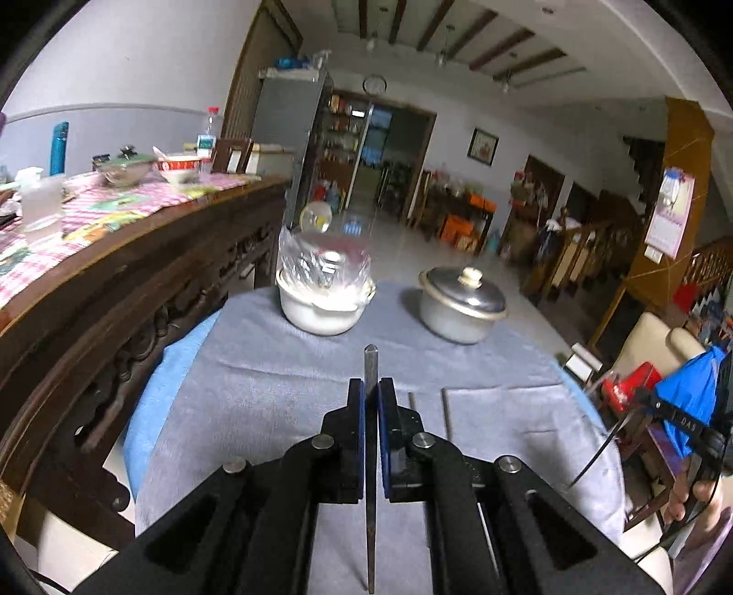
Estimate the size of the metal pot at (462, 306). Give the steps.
True size ≈ 16.4 cm
Edges: (462, 268), (463, 343)
Size in the image = √((463 - 462)² + (343 - 268)²) = 75 px
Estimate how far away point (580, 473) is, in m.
0.30
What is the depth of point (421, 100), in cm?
351.1
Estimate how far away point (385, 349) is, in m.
0.51
